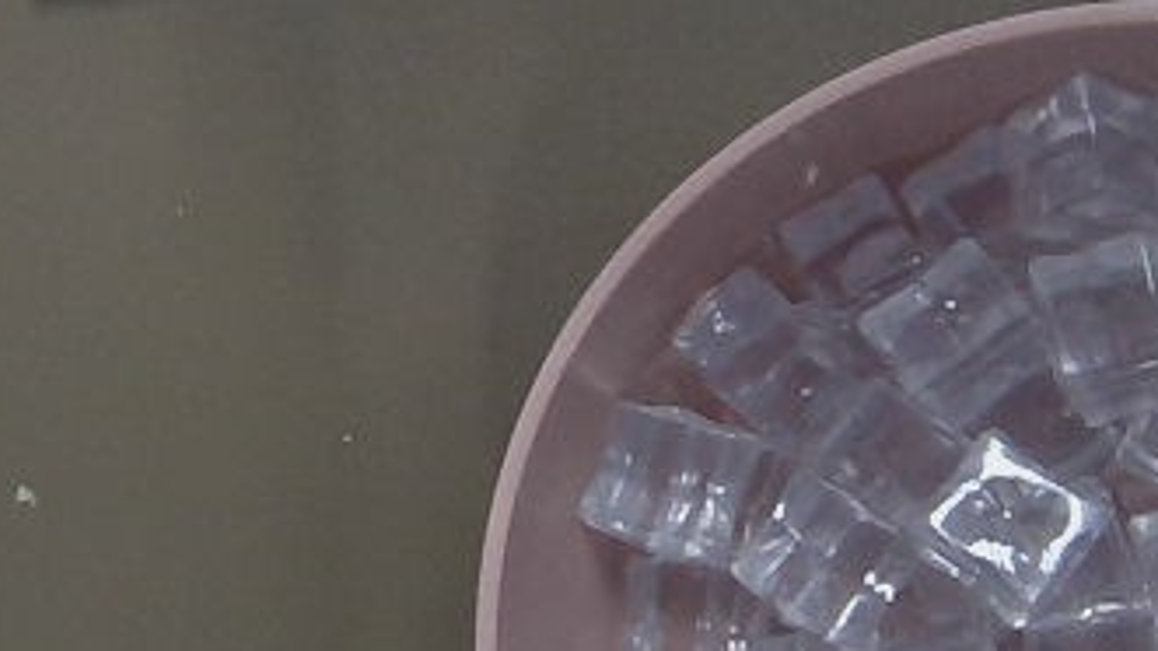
Can I get the width of the ice @ (676, 484)? I need it in centimetres. 2.8 cm
How far does the camera sit from the ice @ (676, 484)? I need it in centimetres. 28.6 cm
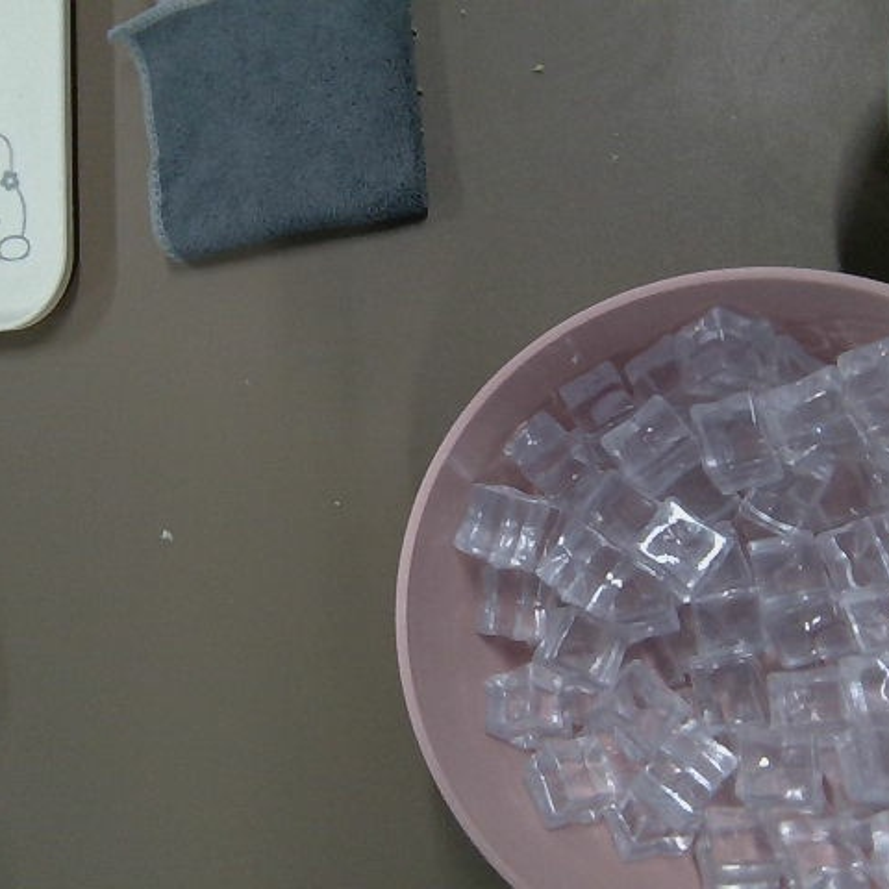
How far does the camera sit from the ice @ (506, 528)? I need it in centimetres. 28.4 cm
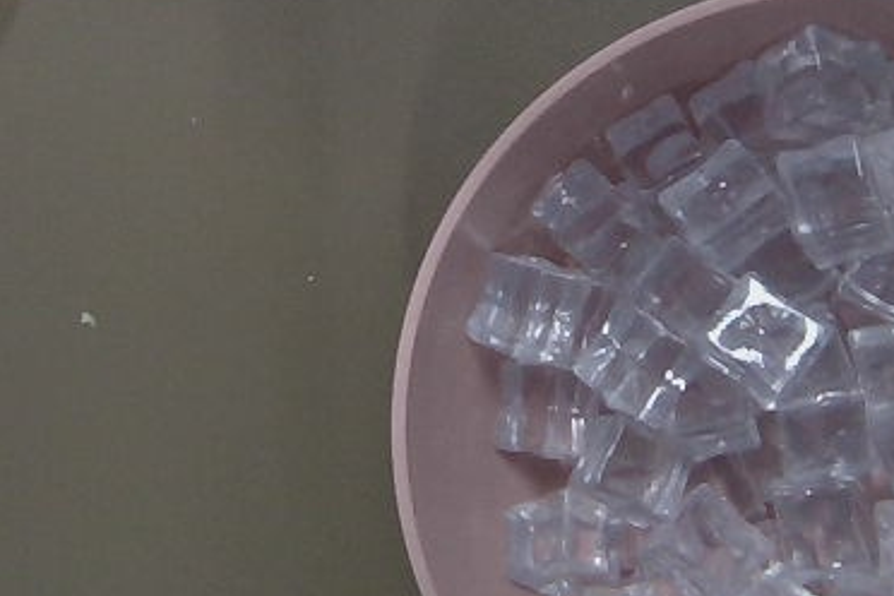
How far does the camera sit from the ice @ (842, 224)? I need it in centimetres. 26.2 cm
